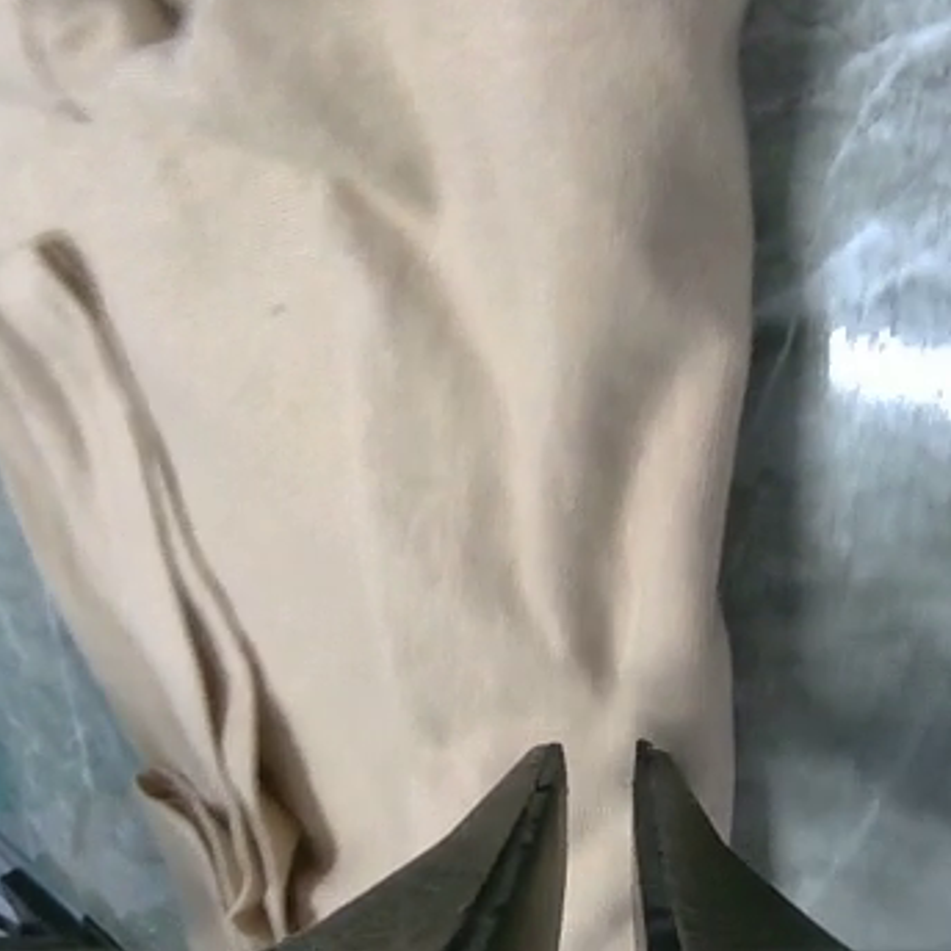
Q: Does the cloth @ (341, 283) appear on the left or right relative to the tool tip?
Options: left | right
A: left
